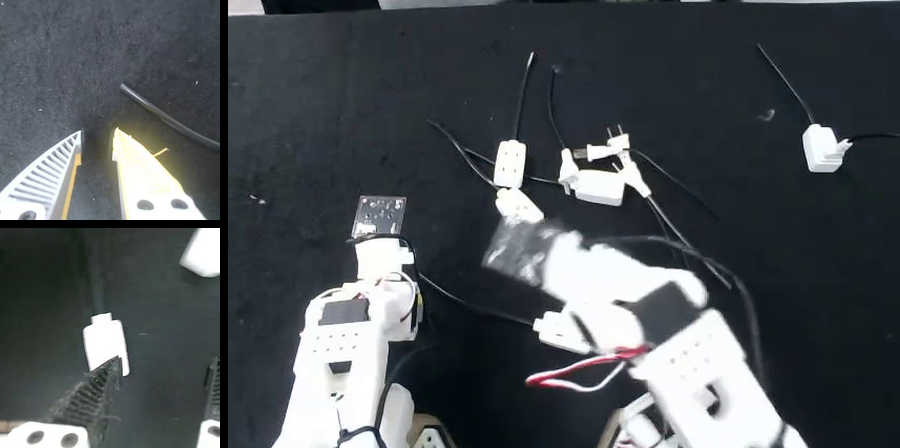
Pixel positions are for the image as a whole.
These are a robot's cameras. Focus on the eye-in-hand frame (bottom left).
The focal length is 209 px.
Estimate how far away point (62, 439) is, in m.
0.072
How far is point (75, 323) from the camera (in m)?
0.189
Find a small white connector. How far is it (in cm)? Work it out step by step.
Position in the image: (105, 344)
Edge pixels: (84, 349), (125, 343)
Size in the image = √((125 − 84)² + (349 − 343)²) = 41 px
Actual size ≈ 3.9 cm
Depth = focal length × actual size / size in the image = 209 × 3.9 / 41 = 19.9 cm
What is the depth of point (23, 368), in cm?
18.5
